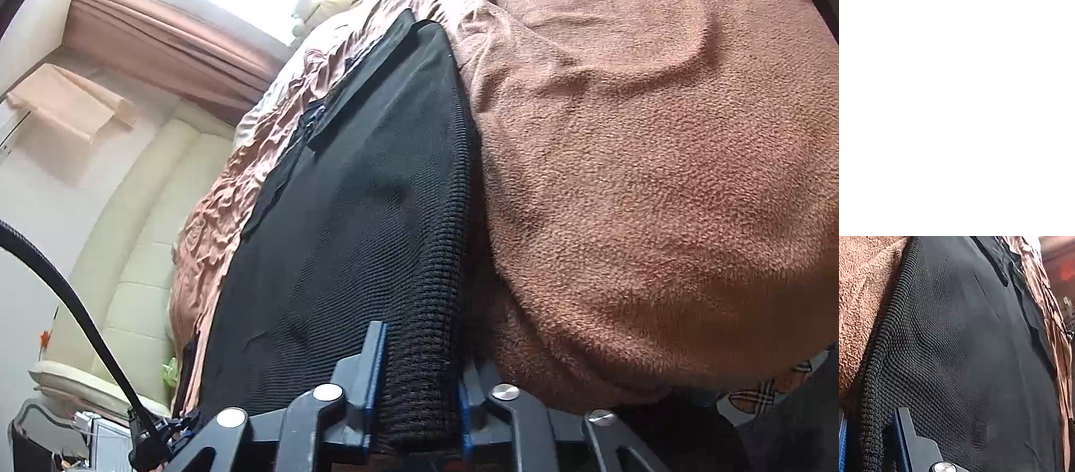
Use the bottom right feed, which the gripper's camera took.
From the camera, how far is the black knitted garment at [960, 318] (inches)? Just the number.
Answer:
9.3
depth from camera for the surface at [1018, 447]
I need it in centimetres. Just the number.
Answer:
29.5
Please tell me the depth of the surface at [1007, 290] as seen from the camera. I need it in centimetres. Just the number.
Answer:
46.5
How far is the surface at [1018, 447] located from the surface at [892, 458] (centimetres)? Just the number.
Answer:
22.0
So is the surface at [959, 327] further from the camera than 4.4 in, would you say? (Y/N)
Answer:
Y.
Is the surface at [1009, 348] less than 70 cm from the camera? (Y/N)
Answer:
Y.
